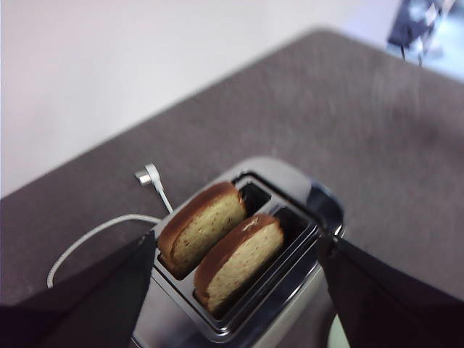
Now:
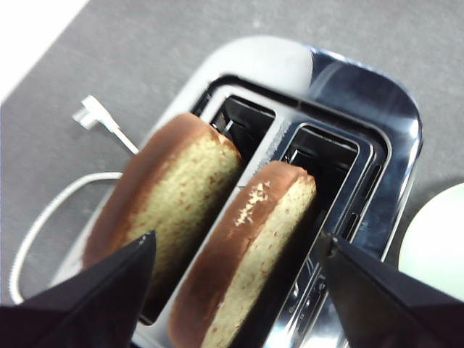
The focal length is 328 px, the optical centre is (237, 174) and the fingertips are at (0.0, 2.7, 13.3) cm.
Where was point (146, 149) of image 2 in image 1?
[207, 189]
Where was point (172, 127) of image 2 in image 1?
[222, 185]
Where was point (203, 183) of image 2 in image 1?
[225, 219]
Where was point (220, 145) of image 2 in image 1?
[239, 203]
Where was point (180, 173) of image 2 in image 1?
[218, 207]
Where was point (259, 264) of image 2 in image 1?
[245, 259]
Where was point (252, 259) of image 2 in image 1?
[243, 251]
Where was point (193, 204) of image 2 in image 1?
[216, 229]
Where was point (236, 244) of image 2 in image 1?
[240, 237]
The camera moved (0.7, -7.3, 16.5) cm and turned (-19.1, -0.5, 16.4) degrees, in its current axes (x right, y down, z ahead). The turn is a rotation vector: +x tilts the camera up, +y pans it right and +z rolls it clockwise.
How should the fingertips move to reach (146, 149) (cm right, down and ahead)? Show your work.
Same point in image 1: (207, 189)
Lens distortion: small
With the camera's turn undone = (207, 189) rotated by (19.1, 0.5, -16.4) degrees = (198, 87)
Shift in y = 87 - 149 = -62 px
Pixels from centre = 87 - 174 = -87 px
Depth = (focal length * move down - pixels from centre * move ahead) / shift = (328 * (-7.3) - (-87) * 16.5) / (-62) = (-2394.4 - (-1435.5)) / (-62) = -958.9 / (-62) = 15.5 cm
Right of the camera = (x - centre x) * depth / focal length = (146 - 237) * 15.5 / 328 = -4.3 cm
Down from the camera = (y - centre y) * depth / focal length = (149 - 174) * 15.5 / 328 = -1.2 cm
Offset = (right, down, depth) - fingertips = (-4.3, -1.2, 15.5) - (0.0, 2.7, 13.3) = (-4.3, -3.9, 2.2) cm
If I closed now, would that point be between the fingertips? no
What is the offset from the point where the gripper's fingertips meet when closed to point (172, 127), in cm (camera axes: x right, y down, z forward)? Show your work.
Same point in image 1: (222, 185)
Lens distortion: small
With the camera's turn undone = (222, 185) rotated by (19.1, 0.5, -16.4) degrees = (212, 78)
Shift in y = 78 - 127 = -49 px
Pixels from centre = 78 - 174 = -96 px
Depth = (focal length * move down - pixels from centre * move ahead) / shift = (328 * (-7.3) - (-96) * 16.5) / (-49) = (-2394.4 - (-1584)) / (-49) = -810.4 / (-49) = 16.5 cm
Right of the camera = (x - centre x) * depth / focal length = (172 - 237) * 16.5 / 328 = -3.3 cm
Down from the camera = (y - centre y) * depth / focal length = (127 - 174) * 16.5 / 328 = -2.4 cm
Offset = (right, down, depth) - fingertips = (-3.3, -2.4, 16.5) - (0.0, 2.7, 13.3) = (-3.3, -5.1, 3.2) cm
If I closed now, would that point be between the fingertips? no
